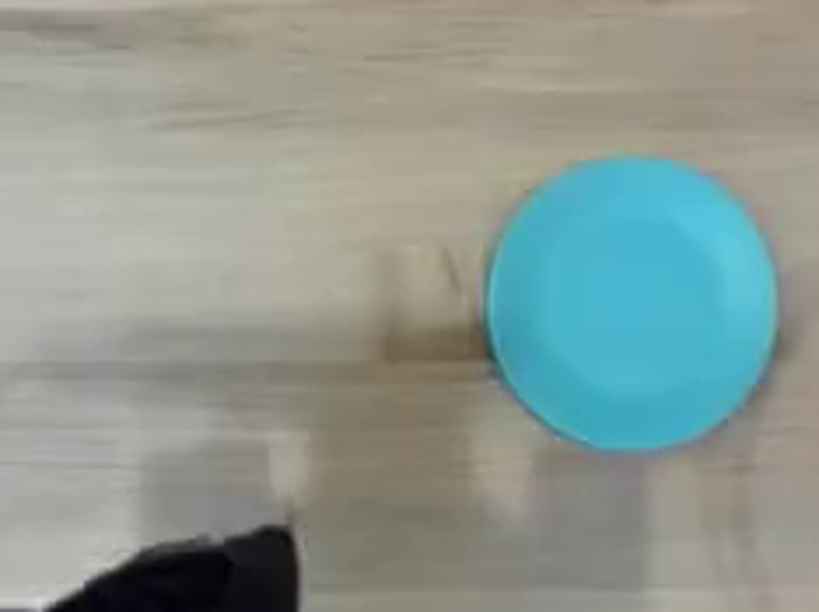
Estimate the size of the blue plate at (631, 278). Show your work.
Actual span ≈ 11.4 cm
Edges: (631, 159), (631, 449)
Span in pixels = 449 − 159 = 290 px
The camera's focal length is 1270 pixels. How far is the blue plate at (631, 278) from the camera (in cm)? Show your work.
Distance = focal length × actual span / span in pixels = 1270 × 11.4 / 290 = 49.9 cm
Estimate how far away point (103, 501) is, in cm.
50.1
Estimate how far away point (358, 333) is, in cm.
50.4
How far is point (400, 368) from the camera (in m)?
0.505
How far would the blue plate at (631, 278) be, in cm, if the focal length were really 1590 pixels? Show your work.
Distance = focal length × actual span / span in pixels = 1590 × 11.4 / 290 = 62.5 cm
